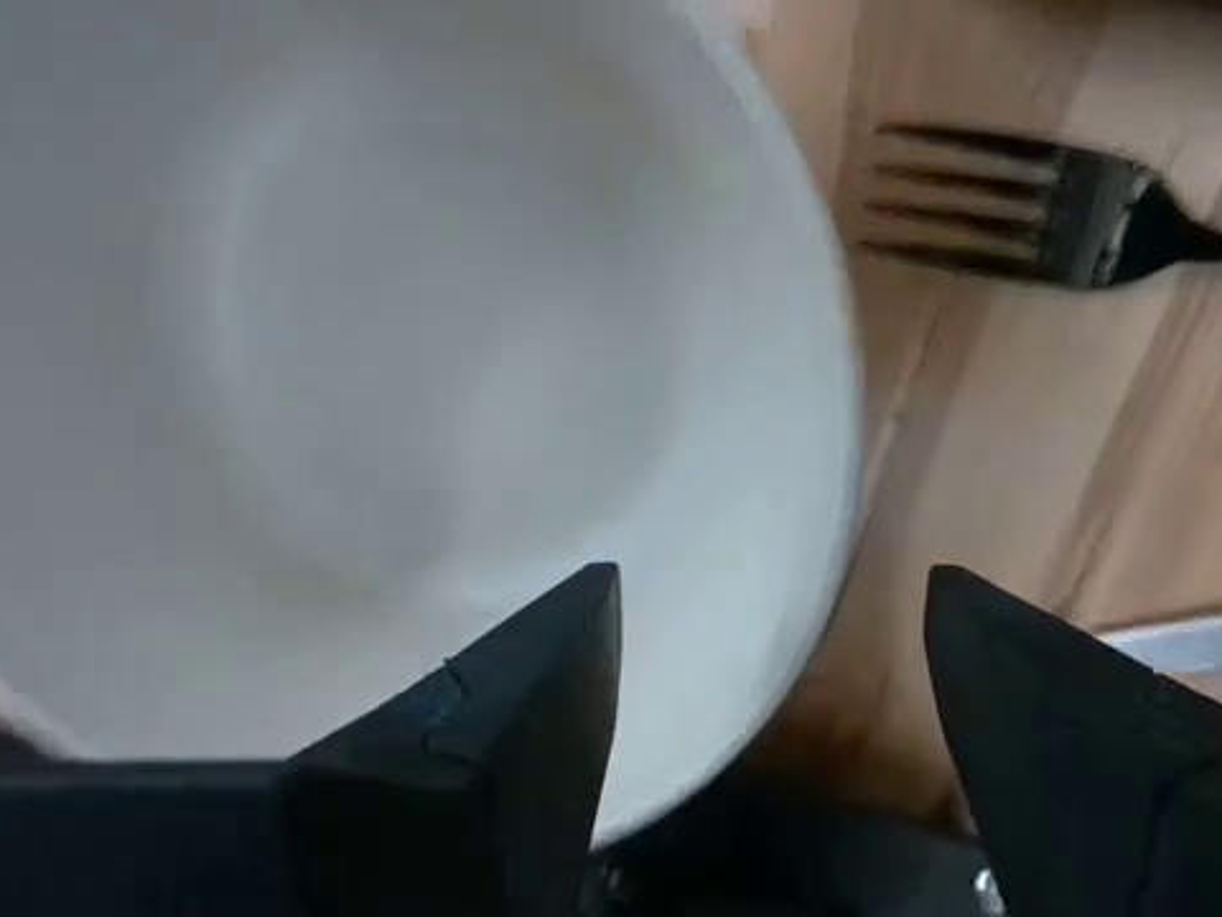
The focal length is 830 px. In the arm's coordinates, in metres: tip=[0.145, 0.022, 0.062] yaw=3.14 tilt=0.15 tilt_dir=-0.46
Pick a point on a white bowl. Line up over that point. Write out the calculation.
White bowl: pixel (375, 332)
Going straight down, the gripper lands at: (791, 569)
Error right in the image ≈ -0.095 m
Error up in the image ≈ 0.027 m
Image right, in the arm's axes = (cos(yaw), sin(yaw)) = (cos(3.14), sin(3.14)) = (-1.000, 0.002)
Image up, in the arm's axes = (-sin(yaw), cos(yaw)) = (-0.002, -1.000)
Move = error right × image right + error up × image up = -0.095 × (-1.000, 0.002) + 0.027 × (-0.002, -1.000) = (0.095, -0.027) m
Target = tip + move = (0.145, 0.022) + (0.095, -0.027) = (0.240, -0.005) m
Length of the move = √(0.095² + (-0.027)²) = 0.099 m
Lined up already (within 0.02 m)? 0.099 ≥ 0.02, so no
